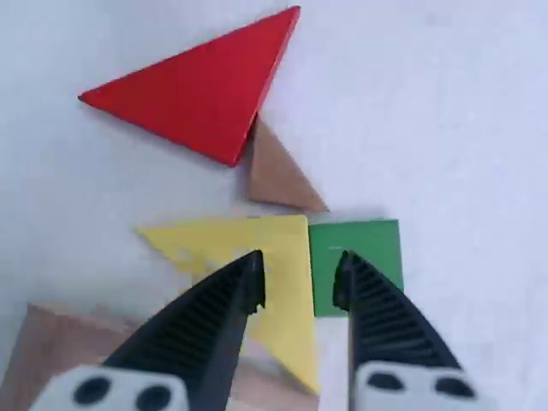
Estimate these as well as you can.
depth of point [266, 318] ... 0.153 m
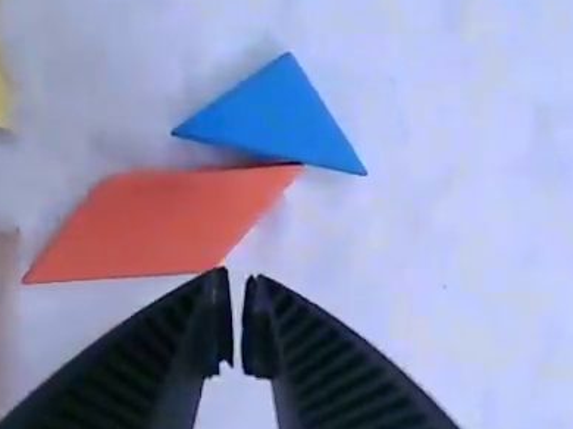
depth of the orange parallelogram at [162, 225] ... 0.163 m
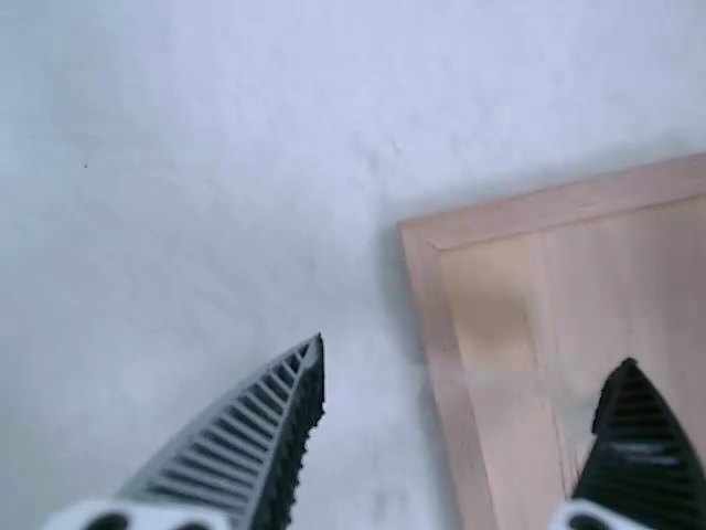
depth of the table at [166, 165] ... 0.141 m
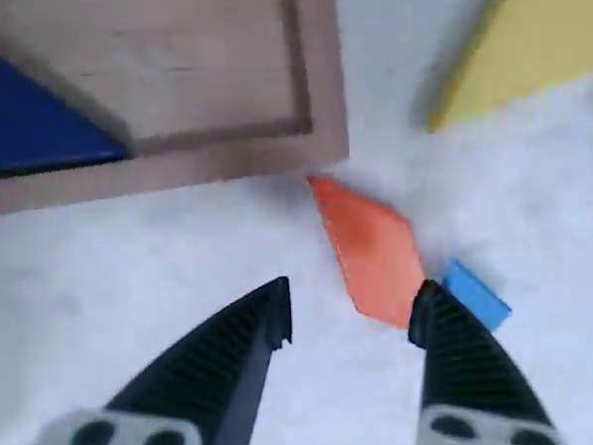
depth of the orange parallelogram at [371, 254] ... 0.143 m
